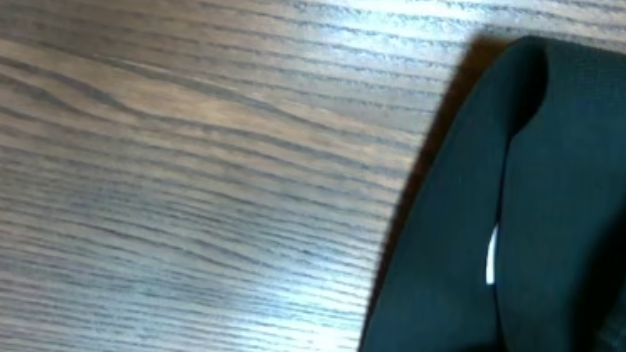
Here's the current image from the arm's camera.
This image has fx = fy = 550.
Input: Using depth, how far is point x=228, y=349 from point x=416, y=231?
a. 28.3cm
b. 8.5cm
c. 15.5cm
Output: b
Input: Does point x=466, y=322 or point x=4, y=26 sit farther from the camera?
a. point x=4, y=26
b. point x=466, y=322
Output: b
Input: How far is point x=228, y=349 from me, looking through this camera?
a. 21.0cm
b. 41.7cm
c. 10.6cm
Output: a
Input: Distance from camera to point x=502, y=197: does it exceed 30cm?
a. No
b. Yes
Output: a
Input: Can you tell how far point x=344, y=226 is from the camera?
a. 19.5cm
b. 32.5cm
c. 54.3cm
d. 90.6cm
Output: a
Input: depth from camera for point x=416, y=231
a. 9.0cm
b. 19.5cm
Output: b
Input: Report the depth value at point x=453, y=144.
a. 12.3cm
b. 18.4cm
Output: b
